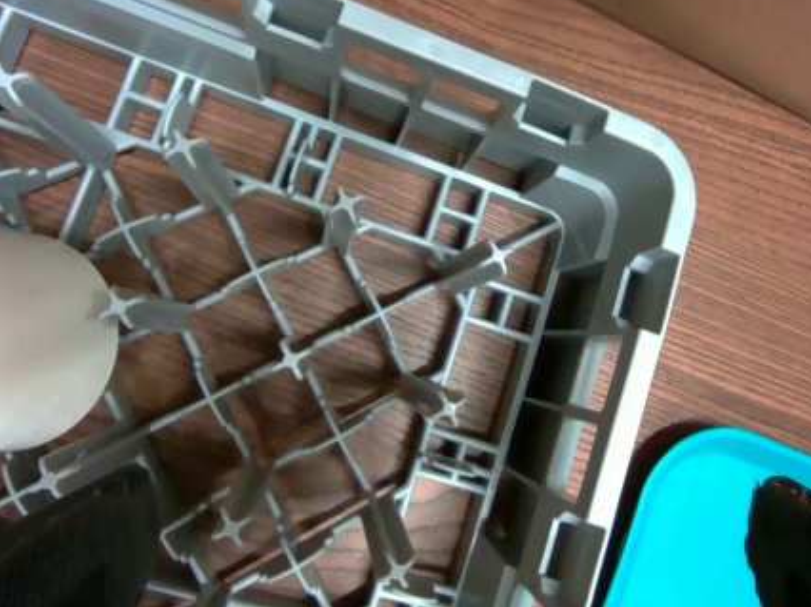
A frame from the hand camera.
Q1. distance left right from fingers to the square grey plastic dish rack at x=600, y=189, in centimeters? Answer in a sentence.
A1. In the left-right direction, the square grey plastic dish rack at x=600, y=189 is displaced from the claw by 5.9 cm to the right.

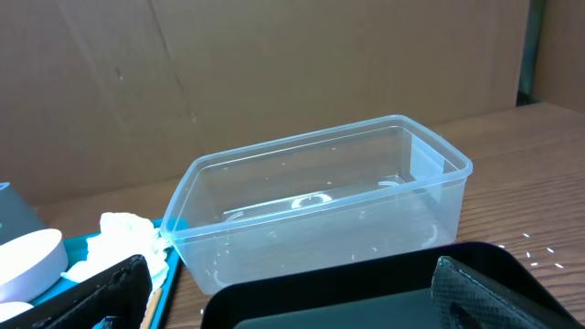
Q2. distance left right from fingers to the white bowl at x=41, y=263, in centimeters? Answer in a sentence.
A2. In the left-right direction, the white bowl at x=41, y=263 is displaced from the claw by 30.6 cm to the left.

